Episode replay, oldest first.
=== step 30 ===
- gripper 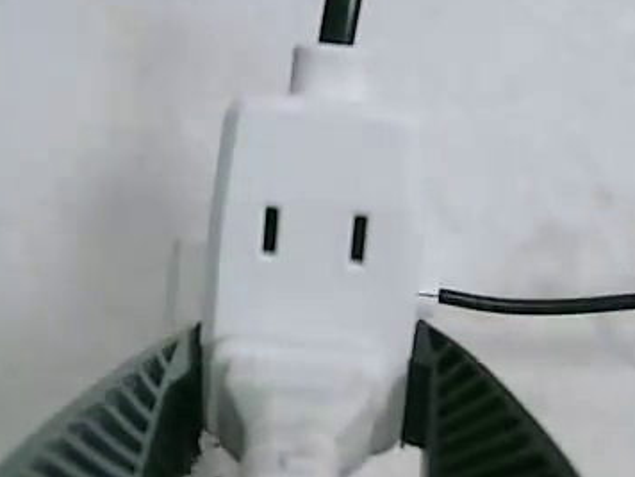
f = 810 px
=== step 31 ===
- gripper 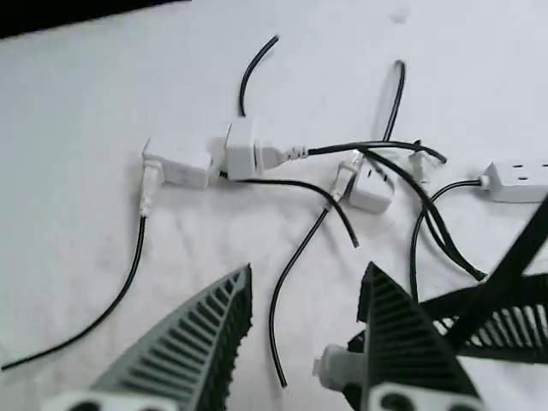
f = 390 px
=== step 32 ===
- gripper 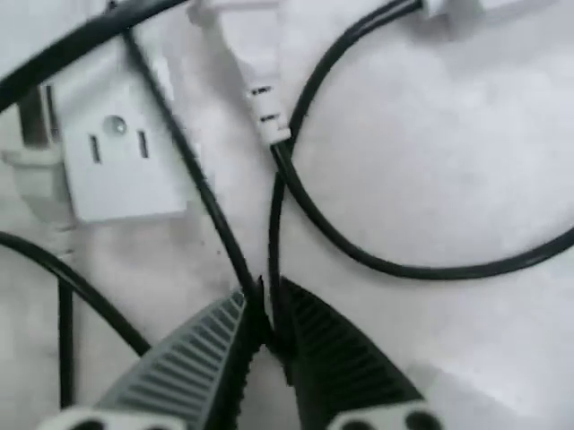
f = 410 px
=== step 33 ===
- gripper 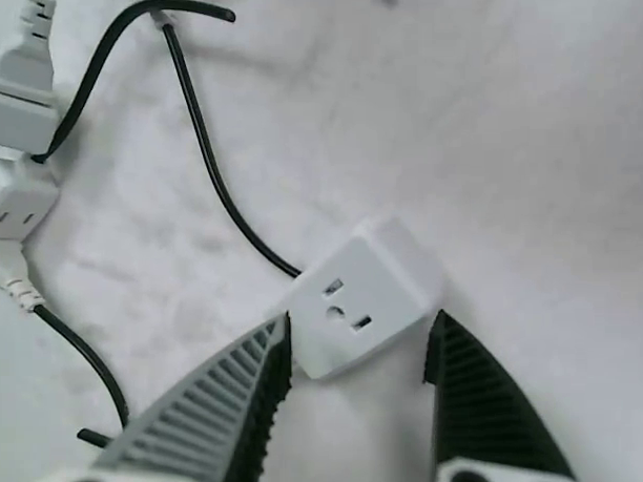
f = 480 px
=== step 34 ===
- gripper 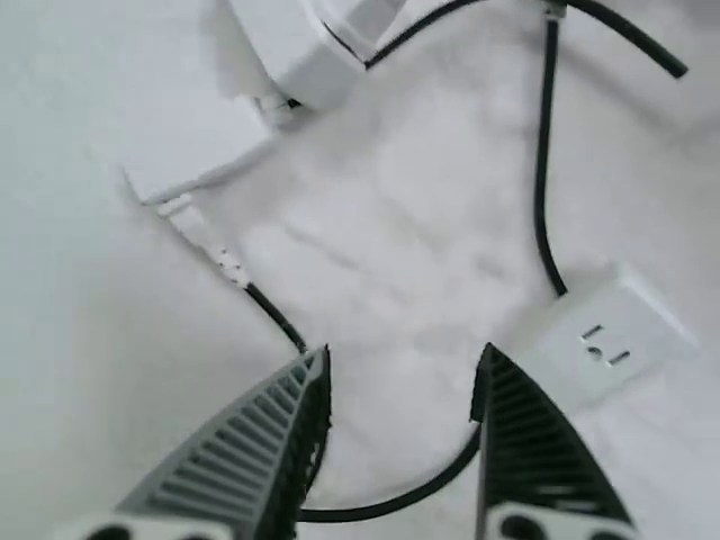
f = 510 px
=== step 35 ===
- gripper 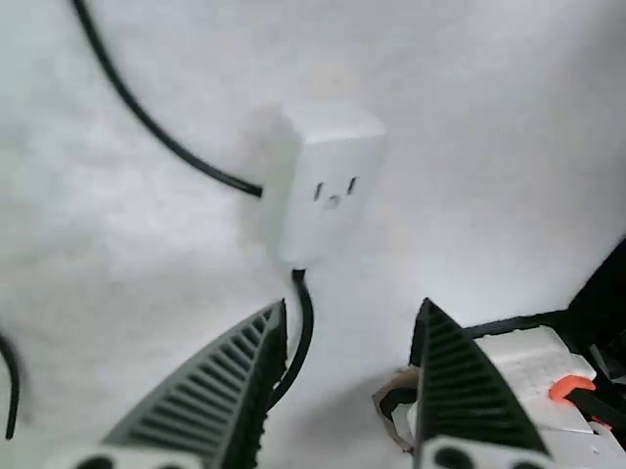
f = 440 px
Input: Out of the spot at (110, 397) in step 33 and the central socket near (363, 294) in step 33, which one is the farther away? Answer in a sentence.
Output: It's the spot at (110, 397) in step 33.
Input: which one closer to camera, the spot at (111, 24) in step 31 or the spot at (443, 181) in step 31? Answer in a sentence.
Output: The spot at (443, 181) in step 31 is in front.
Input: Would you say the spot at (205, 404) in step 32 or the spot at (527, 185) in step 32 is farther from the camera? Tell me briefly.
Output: the spot at (527, 185) in step 32
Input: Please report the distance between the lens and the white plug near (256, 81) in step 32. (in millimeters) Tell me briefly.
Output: Looks like 95 mm.
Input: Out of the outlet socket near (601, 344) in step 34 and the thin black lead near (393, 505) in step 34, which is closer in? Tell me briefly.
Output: Looks like the outlet socket.
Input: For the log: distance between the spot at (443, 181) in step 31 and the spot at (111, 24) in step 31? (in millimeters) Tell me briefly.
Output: Somewhere around 297 mm.
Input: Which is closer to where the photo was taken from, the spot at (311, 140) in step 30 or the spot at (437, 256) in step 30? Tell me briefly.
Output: Closer: the spot at (311, 140) in step 30
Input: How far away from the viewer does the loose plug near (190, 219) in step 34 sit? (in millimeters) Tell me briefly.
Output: About 165 mm.
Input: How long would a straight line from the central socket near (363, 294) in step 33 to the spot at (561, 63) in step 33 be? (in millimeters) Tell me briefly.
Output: Looks like 76 mm.
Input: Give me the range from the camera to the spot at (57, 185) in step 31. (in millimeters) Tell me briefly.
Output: 269 mm, roughly.
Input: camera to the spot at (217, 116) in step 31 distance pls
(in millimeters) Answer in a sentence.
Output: It's roughly 295 mm from the lens.
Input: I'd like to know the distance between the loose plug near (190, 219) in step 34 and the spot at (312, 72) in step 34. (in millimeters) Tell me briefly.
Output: Roughly 60 mm.
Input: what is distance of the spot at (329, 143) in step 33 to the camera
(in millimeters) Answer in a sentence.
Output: It's roughly 145 mm from the lens.
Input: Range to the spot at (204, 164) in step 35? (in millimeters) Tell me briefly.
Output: About 140 mm from the camera.
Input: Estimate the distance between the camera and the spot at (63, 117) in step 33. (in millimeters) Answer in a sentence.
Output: The camera is 182 mm from the spot at (63, 117) in step 33.
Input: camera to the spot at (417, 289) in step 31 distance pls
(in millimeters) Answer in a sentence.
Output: That's 242 mm.
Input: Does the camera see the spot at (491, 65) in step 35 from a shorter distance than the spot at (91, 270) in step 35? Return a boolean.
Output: true
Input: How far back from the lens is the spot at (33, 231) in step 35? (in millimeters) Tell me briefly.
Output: Looks like 147 mm.
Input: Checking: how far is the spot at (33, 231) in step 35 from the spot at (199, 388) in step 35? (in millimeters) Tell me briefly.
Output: roughly 91 mm
